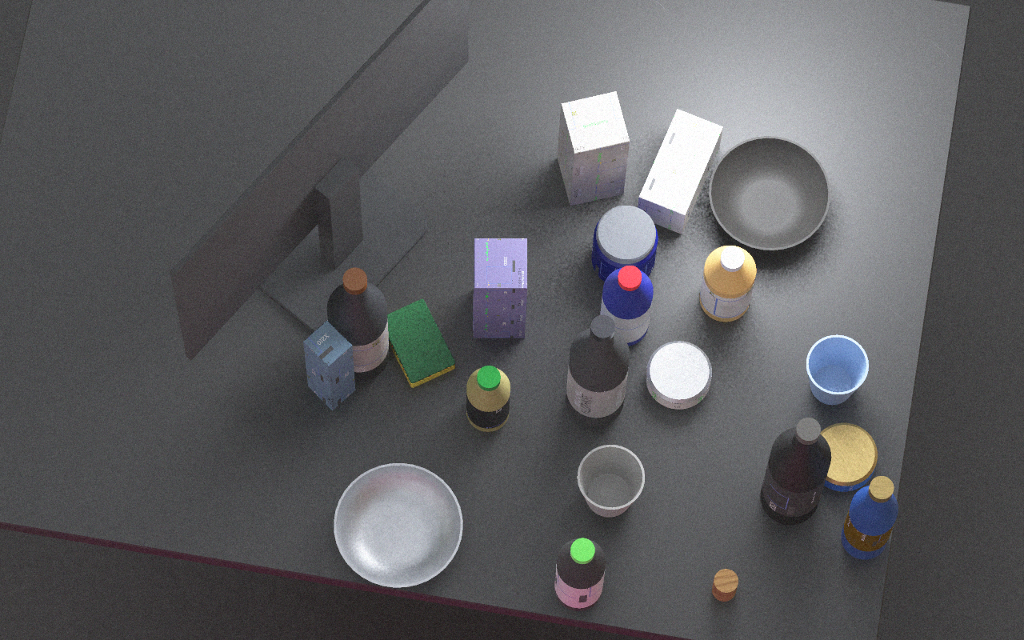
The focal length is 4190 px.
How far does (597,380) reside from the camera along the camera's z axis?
5258 millimetres

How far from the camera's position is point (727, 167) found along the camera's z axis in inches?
217.48

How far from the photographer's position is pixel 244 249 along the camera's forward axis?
5172 mm

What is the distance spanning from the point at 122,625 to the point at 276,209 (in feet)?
4.232

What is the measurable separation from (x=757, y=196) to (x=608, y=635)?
99.5cm

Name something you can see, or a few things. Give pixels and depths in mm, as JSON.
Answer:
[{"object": "bowl", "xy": [770, 193], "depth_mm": 5540}]

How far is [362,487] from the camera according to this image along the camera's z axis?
538.4 centimetres

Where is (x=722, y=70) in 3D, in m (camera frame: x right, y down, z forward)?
(0.280, -0.334, 5.599)

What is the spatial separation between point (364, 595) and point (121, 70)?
3.518ft

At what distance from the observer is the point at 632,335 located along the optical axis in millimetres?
5435

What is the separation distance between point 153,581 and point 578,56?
1.197 metres

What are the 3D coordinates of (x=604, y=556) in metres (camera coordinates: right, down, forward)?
(0.116, 0.296, 5.248)

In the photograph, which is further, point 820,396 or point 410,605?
point 410,605

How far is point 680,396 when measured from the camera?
541.7cm

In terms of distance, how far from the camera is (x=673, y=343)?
17.847 feet

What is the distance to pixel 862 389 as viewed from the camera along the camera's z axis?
5.461 meters

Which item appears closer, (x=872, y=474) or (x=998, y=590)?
(x=872, y=474)
